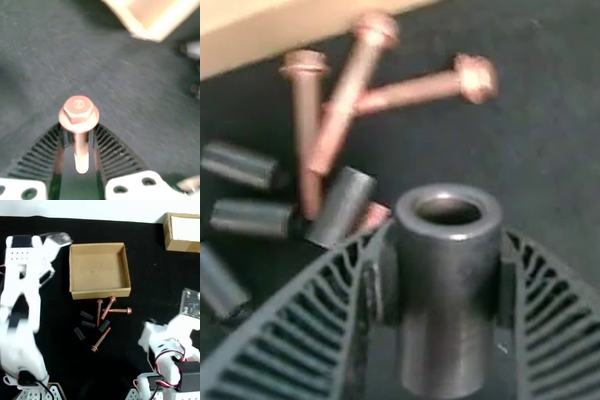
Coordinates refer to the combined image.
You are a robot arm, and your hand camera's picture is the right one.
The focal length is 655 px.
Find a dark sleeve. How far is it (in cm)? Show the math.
Position in the image: (446, 295)
Opposite edges: (447, 184), (447, 399)
Apparent span = 399 − 184 = 215 px
Actual span ≈ 4.4 cm
Depth = focal length × actual span / apparent span = 655 × 4.4 / 215 = 13.4 cm
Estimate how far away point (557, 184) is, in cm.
27.0
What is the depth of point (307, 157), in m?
0.292
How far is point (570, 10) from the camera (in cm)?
28.6
